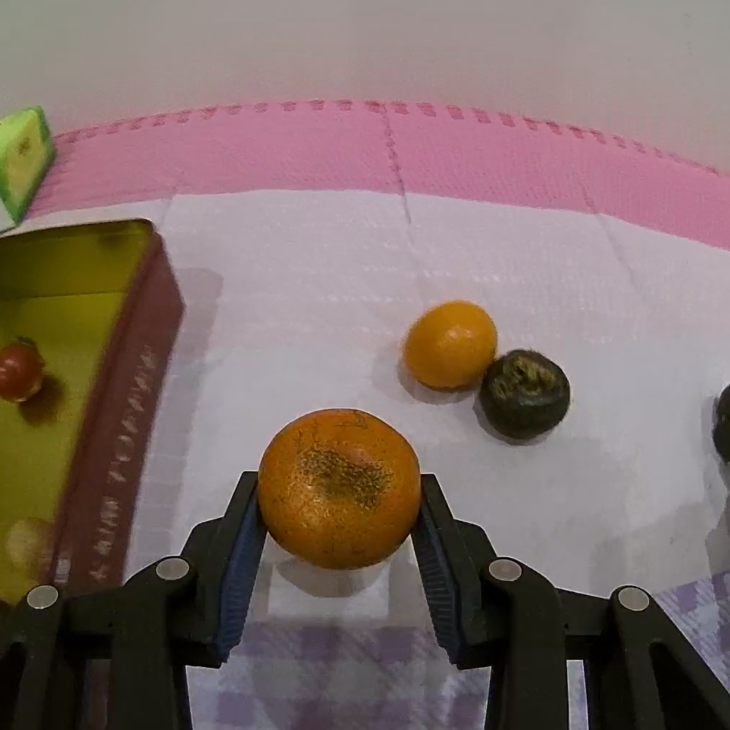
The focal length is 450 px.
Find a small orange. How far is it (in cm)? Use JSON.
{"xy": [448, 350], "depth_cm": 16.8}
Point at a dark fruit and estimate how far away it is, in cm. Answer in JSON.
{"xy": [524, 396], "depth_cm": 16.1}
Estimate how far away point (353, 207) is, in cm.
26.7
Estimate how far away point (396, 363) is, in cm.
19.8
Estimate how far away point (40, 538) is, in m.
0.125
